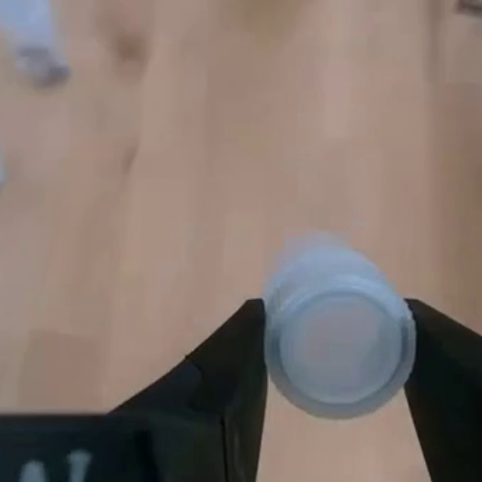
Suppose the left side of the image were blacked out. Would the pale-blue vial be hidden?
no
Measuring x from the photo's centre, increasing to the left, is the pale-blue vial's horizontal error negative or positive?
negative
